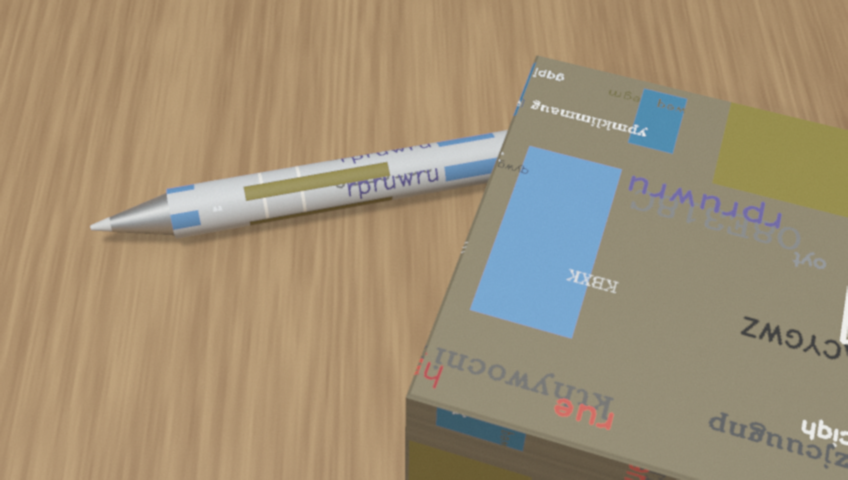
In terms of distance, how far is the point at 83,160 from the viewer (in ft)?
1.11

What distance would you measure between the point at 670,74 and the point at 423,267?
0.10m

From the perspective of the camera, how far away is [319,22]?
14.75 inches

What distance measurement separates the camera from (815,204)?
0.26m

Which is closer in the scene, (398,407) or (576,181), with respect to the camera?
(576,181)

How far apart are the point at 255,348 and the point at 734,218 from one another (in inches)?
4.90

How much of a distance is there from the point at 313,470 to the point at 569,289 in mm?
82

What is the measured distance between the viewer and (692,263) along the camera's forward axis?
248mm

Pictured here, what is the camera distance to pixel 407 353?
0.30m

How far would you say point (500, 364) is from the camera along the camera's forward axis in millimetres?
233

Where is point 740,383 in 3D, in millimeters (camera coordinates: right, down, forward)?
(62, 28, 232)

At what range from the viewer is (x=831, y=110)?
14.00 inches

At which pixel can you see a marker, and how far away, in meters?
(312, 188), 0.319 meters

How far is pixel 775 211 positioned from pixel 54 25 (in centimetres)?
23.2

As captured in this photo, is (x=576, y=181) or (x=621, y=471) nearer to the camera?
(x=621, y=471)

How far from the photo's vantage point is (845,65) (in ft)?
1.20

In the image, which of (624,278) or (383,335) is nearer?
(624,278)

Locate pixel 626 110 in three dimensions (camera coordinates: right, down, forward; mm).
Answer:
(47, -30, 274)
